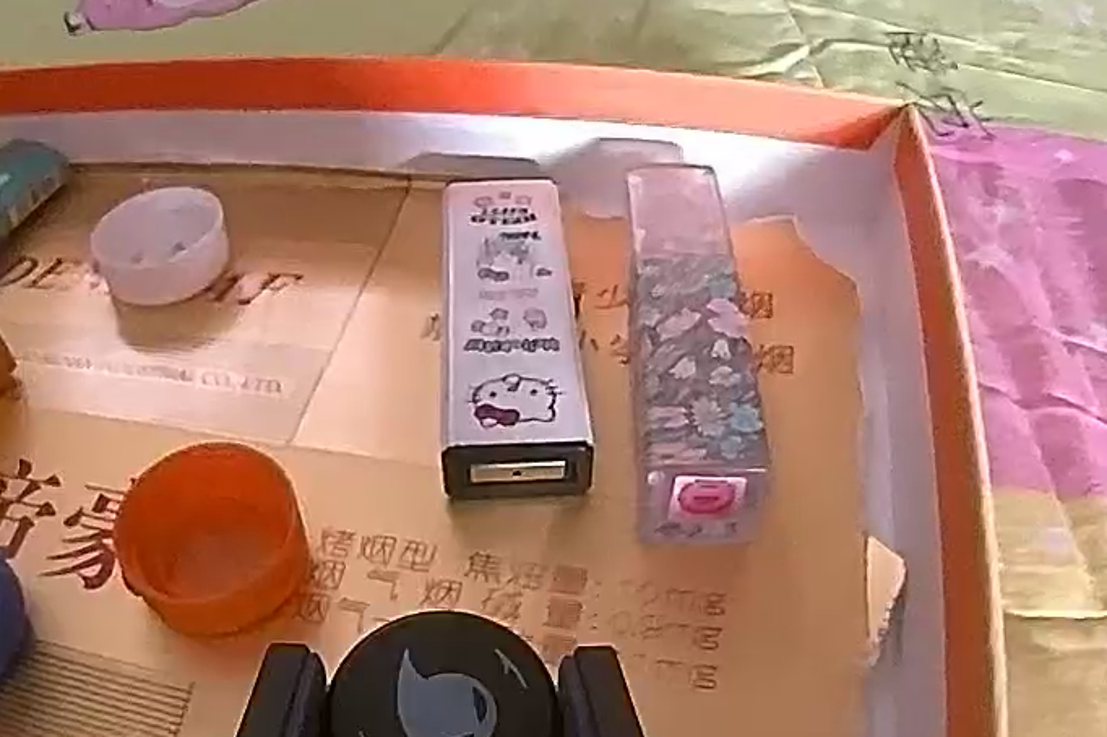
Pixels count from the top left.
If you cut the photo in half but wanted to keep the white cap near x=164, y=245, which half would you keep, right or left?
left
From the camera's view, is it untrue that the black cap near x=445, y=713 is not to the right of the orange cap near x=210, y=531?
yes
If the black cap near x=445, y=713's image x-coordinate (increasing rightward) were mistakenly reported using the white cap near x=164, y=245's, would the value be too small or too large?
too small
